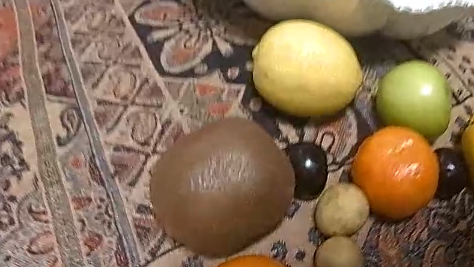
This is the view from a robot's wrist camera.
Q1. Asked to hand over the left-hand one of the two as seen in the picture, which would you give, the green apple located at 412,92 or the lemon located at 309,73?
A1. The lemon

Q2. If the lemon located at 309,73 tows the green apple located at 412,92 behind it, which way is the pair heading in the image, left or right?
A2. Left

